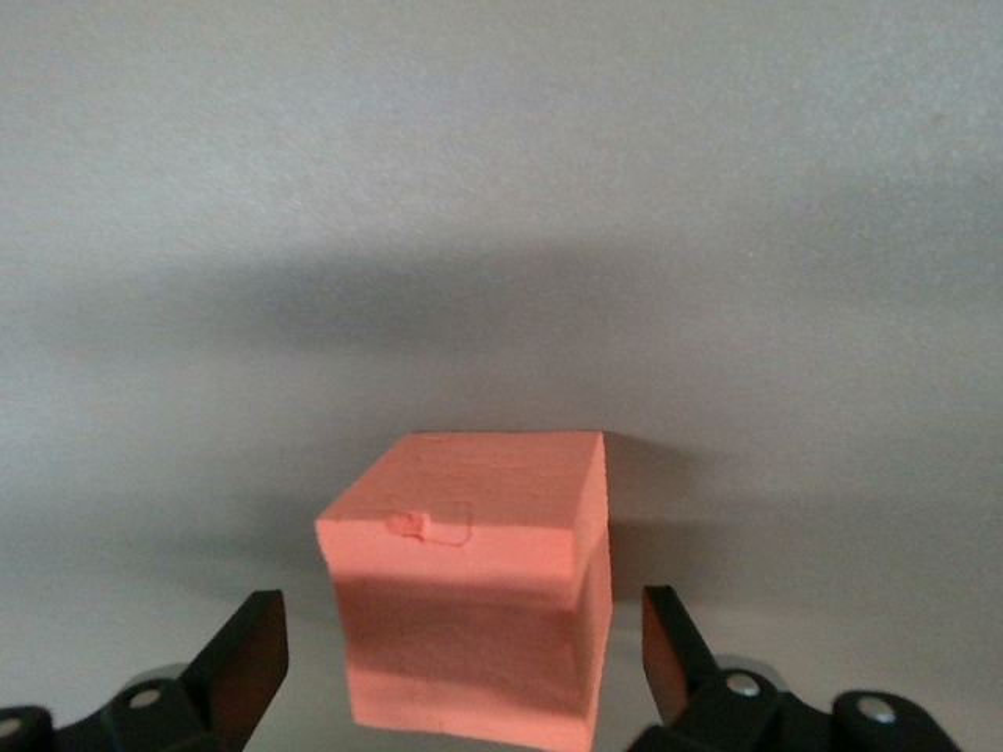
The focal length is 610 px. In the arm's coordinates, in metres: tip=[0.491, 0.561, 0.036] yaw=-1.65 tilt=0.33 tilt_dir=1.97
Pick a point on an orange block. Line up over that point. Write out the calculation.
Orange block: at (470, 596)
Where the gripper would land: (465, 599)
Error right in the picture ≈ 0.012 m
Error up in the picture ≈ 0.022 m
Picture right, in the arm's axes = (cos(yaw), sin(yaw)) = (cos(-1.65), sin(-1.65)) = (-0.079, -0.997)
Picture up, in the arm's axes = (-sin(yaw), cos(yaw)) = (0.997, -0.079)
Move = error right * picture right + error up * picture up = 0.012 * (-0.079, -0.997) + 0.022 * (0.997, -0.079) = (0.021, -0.014) m
New position = tip + move = (0.491, 0.561) + (0.021, -0.014) = (0.512, 0.547) m
Length of the move = sqrt(0.021^2 + (-0.014)^2) = 0.025 m
Lined up already (within 0.02 m)? 0.025 >= 0.02, so no
